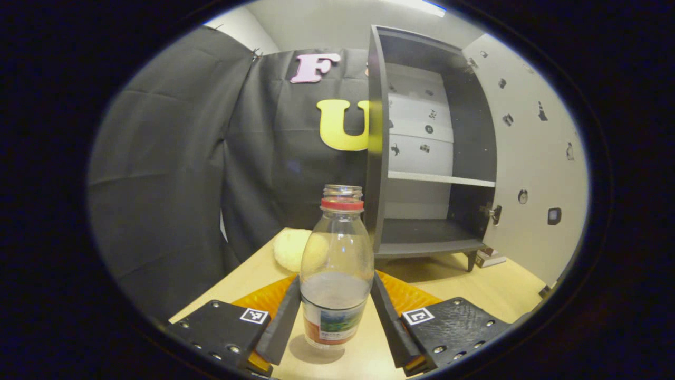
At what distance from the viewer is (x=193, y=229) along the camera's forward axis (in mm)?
597

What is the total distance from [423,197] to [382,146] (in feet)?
1.36

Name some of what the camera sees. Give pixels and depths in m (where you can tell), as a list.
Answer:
- dark grey cabinet (377, 158)
- wooden table (248, 279): 0.415 m
- pale yellow round coaster (292, 248): 0.485 m
- clear plastic bottle (336, 274)

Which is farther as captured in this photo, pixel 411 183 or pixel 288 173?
pixel 288 173

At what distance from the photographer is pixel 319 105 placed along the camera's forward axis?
774 millimetres

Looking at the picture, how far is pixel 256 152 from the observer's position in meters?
0.78

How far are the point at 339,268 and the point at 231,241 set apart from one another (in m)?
1.02

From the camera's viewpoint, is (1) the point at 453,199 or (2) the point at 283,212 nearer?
(1) the point at 453,199

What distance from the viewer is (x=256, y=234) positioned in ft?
2.79

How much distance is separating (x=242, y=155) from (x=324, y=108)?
1.700 ft

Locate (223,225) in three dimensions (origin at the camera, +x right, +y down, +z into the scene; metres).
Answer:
(-0.665, 0.214, 0.828)

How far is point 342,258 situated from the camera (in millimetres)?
110

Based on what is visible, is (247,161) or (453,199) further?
(247,161)

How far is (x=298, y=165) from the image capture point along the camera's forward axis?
0.80m

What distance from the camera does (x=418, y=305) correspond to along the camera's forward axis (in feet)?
0.26

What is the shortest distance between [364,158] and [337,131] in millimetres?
201

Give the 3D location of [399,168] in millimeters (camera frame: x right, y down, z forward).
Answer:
(260, -116, 643)

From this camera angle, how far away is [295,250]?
481 mm
